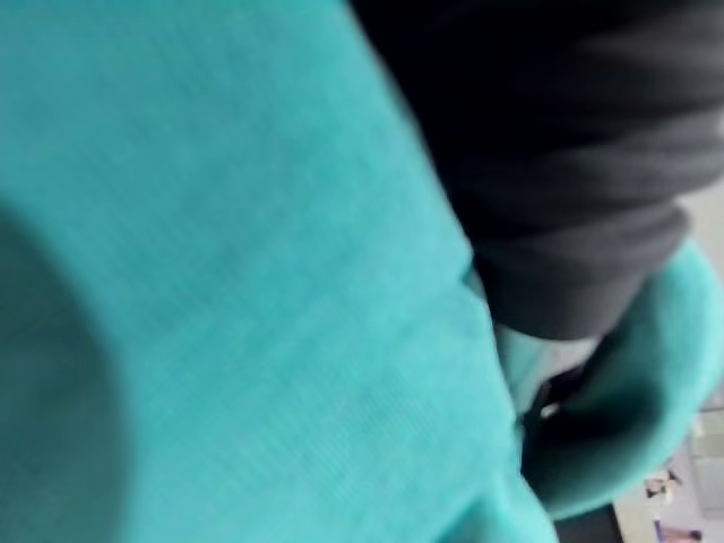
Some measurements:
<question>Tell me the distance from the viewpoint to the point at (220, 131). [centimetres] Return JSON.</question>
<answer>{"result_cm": 4.1}</answer>
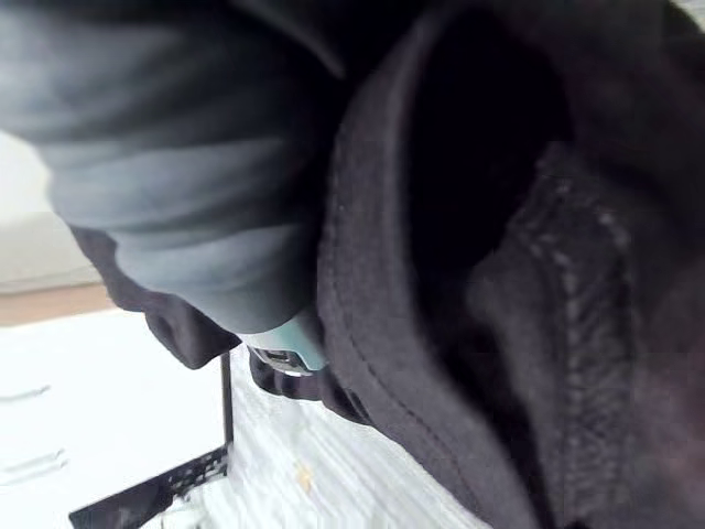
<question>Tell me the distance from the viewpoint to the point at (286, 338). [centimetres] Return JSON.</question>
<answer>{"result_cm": 7.9}</answer>
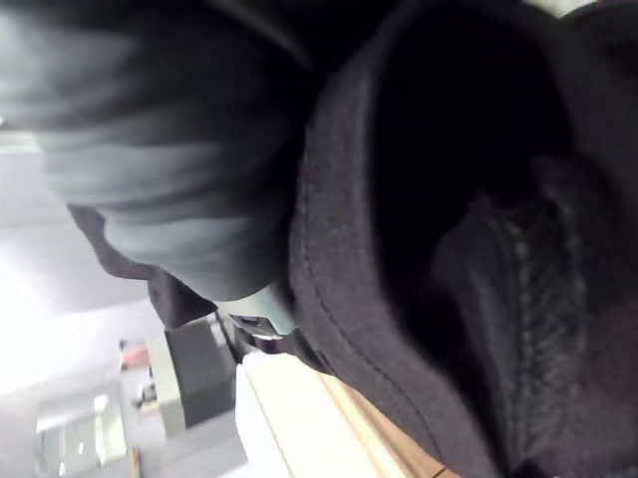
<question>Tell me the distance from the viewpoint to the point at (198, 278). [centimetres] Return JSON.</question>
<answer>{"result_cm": 7.0}</answer>
